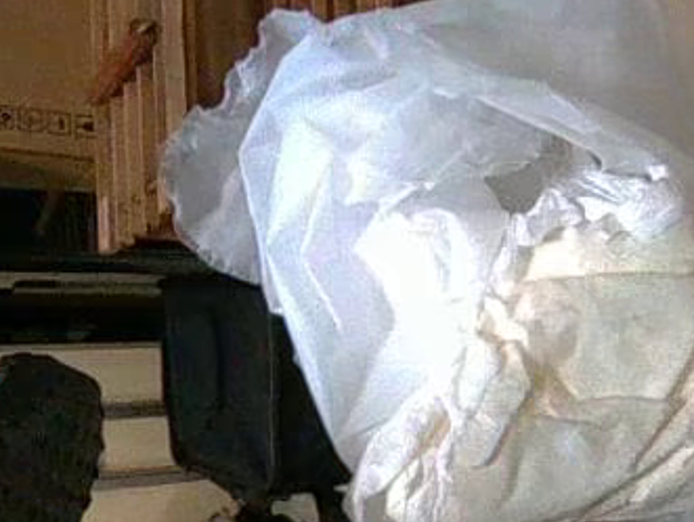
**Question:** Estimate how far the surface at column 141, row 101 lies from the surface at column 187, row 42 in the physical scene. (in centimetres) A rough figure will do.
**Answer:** Around 7 cm, point to point.

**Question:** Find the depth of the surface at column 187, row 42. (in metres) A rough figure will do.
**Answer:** 0.67 m.

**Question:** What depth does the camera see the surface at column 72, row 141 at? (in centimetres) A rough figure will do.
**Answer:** The depth is 88 cm.

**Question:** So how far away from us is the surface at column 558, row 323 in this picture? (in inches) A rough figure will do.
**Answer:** 3 in, roughly.

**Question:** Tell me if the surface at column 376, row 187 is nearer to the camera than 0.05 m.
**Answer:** no

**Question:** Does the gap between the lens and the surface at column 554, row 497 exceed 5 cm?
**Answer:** yes

